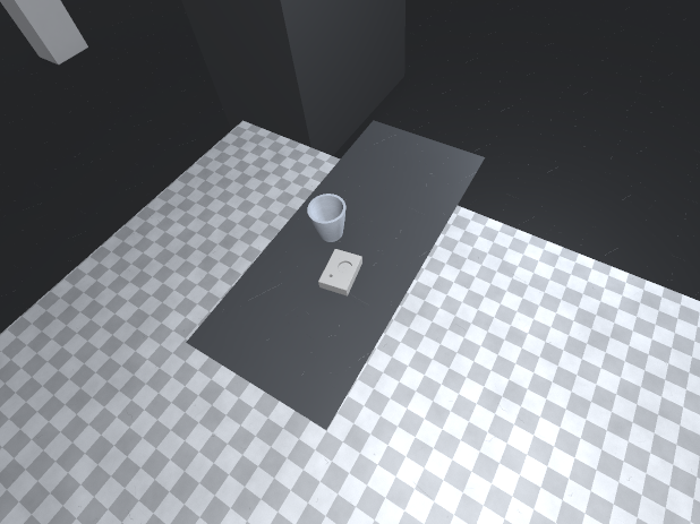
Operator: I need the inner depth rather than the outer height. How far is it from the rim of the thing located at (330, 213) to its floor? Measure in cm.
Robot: 6.8
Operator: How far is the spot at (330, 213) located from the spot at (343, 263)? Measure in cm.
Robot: 10.3
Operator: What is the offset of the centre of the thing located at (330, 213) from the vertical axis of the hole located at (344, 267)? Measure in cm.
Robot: 9.3
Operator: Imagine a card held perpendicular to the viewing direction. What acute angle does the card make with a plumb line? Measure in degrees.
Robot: 57
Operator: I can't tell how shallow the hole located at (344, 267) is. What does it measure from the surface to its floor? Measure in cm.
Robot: 0.6
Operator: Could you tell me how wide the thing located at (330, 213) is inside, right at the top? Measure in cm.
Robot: 5.7
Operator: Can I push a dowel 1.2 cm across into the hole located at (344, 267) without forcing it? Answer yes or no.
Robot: Yes.
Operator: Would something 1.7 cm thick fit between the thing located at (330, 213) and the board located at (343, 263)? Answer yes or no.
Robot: Yes.
